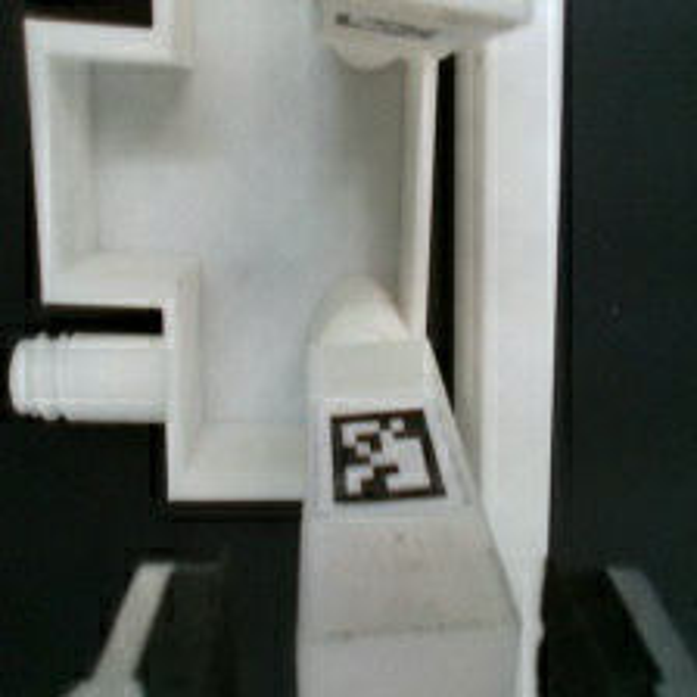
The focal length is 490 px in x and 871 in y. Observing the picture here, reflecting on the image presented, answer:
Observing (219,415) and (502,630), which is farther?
(219,415)

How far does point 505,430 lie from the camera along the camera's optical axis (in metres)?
0.143

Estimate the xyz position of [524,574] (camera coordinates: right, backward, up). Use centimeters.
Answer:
(5.2, -14.9, -3.9)

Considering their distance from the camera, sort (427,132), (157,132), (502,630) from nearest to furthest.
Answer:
(502,630) → (427,132) → (157,132)

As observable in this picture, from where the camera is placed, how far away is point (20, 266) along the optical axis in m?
0.153

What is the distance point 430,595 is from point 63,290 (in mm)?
113

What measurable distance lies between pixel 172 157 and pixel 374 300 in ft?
0.222

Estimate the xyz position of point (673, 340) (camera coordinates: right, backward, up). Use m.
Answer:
(0.112, -0.173, 0.000)

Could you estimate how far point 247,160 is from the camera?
0.154 metres

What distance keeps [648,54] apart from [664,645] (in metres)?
0.128

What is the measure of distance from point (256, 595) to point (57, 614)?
6.8cm

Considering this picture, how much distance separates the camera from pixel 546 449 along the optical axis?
0.144 metres

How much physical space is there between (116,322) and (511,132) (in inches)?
4.88

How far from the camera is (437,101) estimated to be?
0.155 meters

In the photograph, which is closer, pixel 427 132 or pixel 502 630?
pixel 502 630

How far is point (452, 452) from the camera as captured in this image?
92 millimetres

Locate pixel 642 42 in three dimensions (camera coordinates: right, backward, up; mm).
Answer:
(93, -158, 54)

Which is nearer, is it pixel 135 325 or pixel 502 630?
pixel 502 630

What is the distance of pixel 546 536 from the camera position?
14.8 cm

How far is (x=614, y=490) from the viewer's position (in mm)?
179

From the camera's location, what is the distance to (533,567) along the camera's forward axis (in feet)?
0.488

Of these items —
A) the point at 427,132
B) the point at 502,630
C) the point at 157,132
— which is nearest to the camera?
the point at 502,630

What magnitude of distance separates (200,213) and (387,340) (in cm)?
6.9
